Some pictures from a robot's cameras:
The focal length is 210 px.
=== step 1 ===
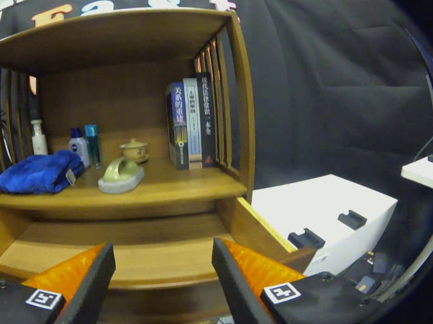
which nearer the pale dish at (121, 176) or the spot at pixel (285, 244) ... spot at pixel (285, 244)
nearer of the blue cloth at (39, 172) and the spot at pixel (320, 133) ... blue cloth at (39, 172)
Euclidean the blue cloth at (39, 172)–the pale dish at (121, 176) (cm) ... 18.0
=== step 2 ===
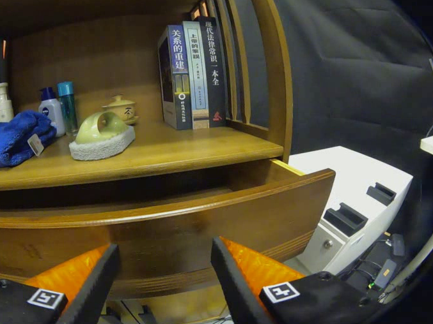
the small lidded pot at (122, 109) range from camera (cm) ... 43.0
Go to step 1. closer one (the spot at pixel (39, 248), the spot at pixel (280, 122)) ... spot at pixel (39, 248)
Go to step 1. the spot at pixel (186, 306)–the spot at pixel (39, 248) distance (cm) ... 36.1
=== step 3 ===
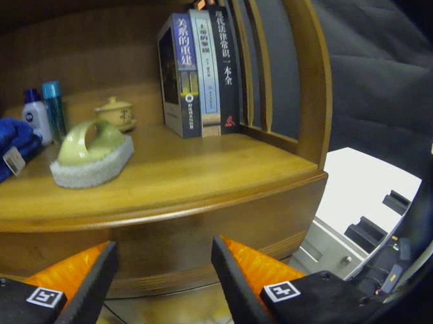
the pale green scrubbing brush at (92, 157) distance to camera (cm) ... 17.1
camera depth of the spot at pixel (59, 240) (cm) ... 11.5
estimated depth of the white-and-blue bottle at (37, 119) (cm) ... 29.4
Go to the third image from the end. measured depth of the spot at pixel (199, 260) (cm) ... 34.8
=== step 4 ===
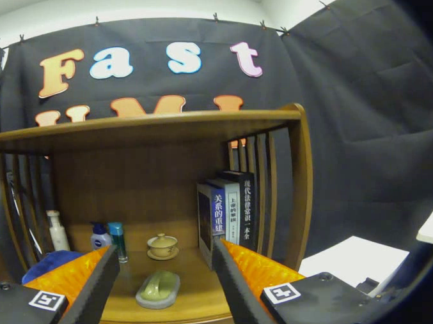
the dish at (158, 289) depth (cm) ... 31.8
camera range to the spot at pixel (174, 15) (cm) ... 106.3
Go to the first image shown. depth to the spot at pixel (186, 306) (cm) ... 17.9
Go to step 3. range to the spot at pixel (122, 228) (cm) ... 13.3
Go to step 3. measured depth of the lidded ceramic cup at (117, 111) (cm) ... 36.4
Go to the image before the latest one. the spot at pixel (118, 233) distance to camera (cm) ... 13.3
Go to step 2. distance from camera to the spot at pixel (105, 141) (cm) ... 23.2
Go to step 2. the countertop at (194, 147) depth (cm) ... 28.2
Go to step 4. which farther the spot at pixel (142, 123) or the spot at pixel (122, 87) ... spot at pixel (122, 87)
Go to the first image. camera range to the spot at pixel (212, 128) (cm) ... 53.5
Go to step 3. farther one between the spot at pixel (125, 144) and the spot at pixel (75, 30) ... spot at pixel (75, 30)
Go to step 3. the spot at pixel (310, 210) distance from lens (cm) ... 22.0
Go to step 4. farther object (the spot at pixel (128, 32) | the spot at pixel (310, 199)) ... spot at pixel (128, 32)
